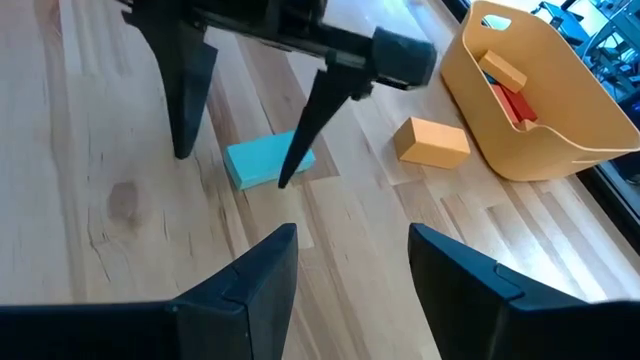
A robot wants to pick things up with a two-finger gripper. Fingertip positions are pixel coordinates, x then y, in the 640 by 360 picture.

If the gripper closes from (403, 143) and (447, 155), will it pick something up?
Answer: No

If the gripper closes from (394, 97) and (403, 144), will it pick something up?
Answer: No

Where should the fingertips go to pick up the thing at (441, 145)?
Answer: [[404, 114], [449, 189]]

